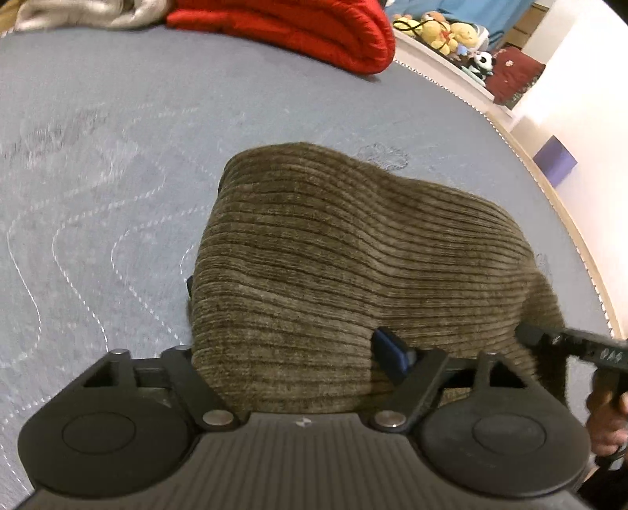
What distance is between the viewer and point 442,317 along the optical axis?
0.504 feet

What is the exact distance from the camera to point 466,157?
58.0cm

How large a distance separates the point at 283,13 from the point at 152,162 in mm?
552

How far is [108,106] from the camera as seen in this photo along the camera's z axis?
0.243 m

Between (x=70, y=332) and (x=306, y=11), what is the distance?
0.717m

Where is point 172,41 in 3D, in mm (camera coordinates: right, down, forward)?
(-273, -446, 413)

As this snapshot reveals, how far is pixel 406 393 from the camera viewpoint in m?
0.071

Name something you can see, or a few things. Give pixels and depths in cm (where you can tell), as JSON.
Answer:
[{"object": "purple box", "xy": [555, 163]}, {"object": "grey quilted mattress", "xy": [98, 176], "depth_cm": 19.2}]

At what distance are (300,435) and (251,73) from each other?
510mm

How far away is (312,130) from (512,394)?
1.204ft

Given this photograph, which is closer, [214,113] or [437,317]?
[437,317]

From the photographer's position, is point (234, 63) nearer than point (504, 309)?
No

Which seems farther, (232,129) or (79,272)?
(232,129)

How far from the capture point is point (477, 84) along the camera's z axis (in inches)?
41.93

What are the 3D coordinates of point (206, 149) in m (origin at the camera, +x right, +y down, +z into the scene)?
(-0.099, -0.110, 0.259)

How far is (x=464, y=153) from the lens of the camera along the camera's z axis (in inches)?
23.40

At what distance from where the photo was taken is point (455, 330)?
0.156 meters

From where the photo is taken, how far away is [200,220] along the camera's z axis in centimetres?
21.1
